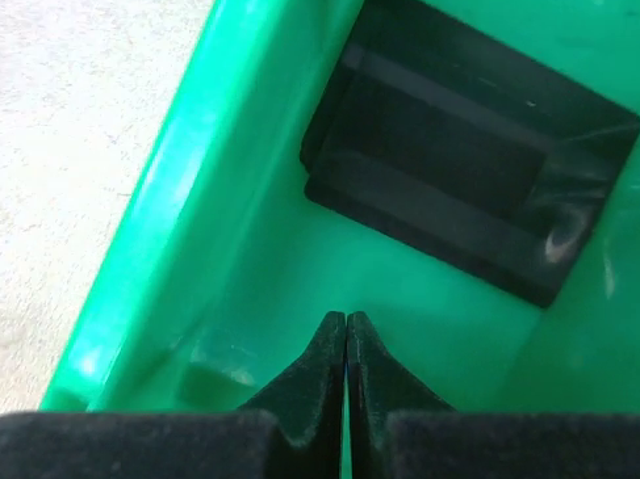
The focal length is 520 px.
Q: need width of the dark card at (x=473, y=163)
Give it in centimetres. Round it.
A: 7 centimetres
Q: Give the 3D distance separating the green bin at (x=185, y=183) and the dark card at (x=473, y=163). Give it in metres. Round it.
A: 0.10 metres
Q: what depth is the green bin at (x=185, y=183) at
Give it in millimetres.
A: 85 millimetres
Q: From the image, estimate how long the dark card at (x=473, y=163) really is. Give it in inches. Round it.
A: 4 inches
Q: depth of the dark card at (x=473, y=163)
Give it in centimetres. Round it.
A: 16 centimetres
